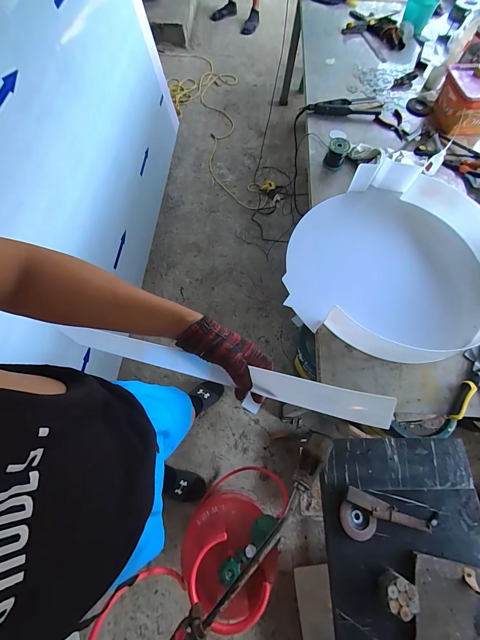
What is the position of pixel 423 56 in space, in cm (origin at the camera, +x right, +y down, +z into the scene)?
(83.1, -119.4, 135.8)

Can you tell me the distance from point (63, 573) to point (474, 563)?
3.123 feet

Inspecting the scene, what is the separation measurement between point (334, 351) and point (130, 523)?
568 mm

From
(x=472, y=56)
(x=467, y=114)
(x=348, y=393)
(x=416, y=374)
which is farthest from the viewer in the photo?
(x=472, y=56)

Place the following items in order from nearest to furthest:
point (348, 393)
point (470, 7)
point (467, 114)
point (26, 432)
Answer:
point (26, 432) → point (348, 393) → point (467, 114) → point (470, 7)

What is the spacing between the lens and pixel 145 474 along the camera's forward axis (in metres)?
0.467

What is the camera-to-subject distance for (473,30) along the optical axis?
122.5 centimetres

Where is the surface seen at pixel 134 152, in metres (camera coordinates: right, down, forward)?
(-0.588, -0.930, 1.666)

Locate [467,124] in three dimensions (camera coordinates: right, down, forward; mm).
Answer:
(820, -703, 1076)

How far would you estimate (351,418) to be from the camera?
40.8cm

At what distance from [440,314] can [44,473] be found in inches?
46.36

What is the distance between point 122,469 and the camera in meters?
0.392

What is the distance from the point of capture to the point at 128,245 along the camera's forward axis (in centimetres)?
176.1

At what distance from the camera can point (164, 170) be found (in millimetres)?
1815

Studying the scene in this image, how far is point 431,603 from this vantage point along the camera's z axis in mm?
695

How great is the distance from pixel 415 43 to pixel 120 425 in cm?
200.0

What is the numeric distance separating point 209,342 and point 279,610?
4.299 feet

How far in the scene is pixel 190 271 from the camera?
5.581ft

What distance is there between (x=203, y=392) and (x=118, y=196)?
129.5 cm

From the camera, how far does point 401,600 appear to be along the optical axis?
2.190ft

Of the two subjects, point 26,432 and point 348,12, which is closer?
point 26,432

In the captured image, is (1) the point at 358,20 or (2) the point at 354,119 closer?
(2) the point at 354,119

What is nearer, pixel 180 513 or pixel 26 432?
pixel 26 432
